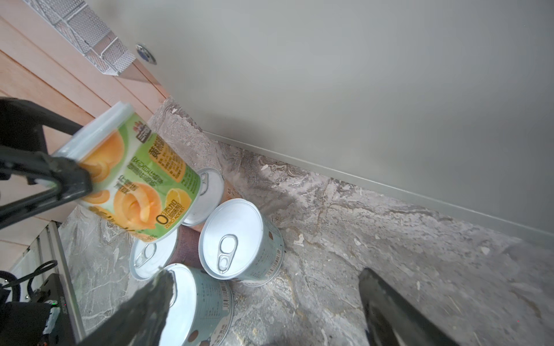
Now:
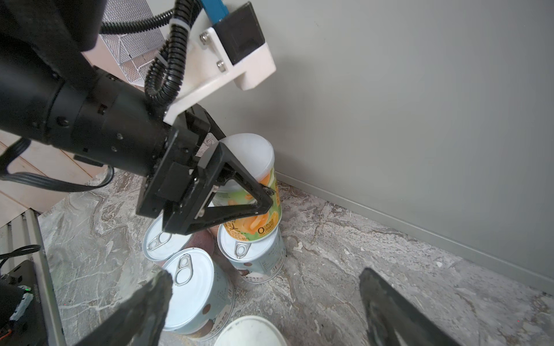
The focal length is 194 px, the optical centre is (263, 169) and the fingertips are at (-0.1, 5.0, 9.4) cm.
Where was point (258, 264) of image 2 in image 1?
[247, 276]
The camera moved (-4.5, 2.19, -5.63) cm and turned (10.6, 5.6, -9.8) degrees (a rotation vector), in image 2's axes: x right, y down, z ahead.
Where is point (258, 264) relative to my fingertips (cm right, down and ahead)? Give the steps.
Same point in image 1: (247, 276)
Lens distortion: small
Without the rotation = (247, 276) rotated by (-10.6, -5.6, 9.8) degrees = (200, 324)
Shift in y = 324 − 264 = 60 px
Pixels from centre = 324 − 169 = 155 px
Depth = (focal length × move down − pixels from centre × move ahead) / shift = (194 × 2.19 − 155 × (-5.63)) / 60 = (424.86 − (-872.65)) / 60 = 1297.51 / 60 = 21.6 cm
Right of the camera ≈ -0.5 cm
Down from the camera ≈ 10.0 cm
From the fingertips = (right, down, depth) − fingertips = (-0.5, 10.0, 21.6) − (-0.1, 5.0, 9.4) = (-0.4, 5.0, 12.2) cm
Between the fingers? no
